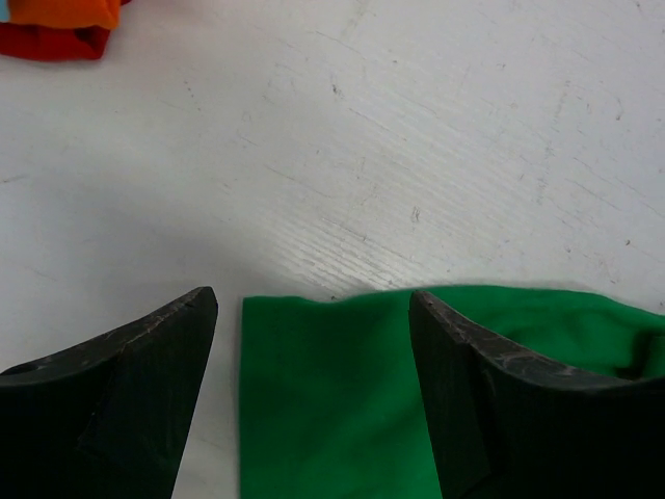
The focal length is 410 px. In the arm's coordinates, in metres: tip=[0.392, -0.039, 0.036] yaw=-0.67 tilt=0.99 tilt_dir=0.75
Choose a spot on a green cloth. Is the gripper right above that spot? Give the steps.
Green cloth: pixel (334, 428)
Spot straight below the gripper: (301, 298)
Error right in the image ≈ 0.015 m
Error up in the image ≈ -0.054 m
Image right, in the arm's axes = (cos(yaw), sin(yaw)) = (cos(-0.67), sin(-0.67)) = (0.784, -0.621)
Image up, in the arm's axes = (-sin(yaw), cos(yaw)) = (0.621, 0.784)
Move = error right × image right + error up × image up = 0.015 × (0.784, -0.621) + (-0.054) × (0.621, 0.784) = (-0.022, -0.052) m
Goal = tip + move = (0.392, -0.039) + (-0.022, -0.052) = (0.370, -0.091) m
Length of the move = √((-0.022)² + (-0.052)²) = 0.056 m
Lined up (within 0.02 m)? 0.056 ≥ 0.02, so no
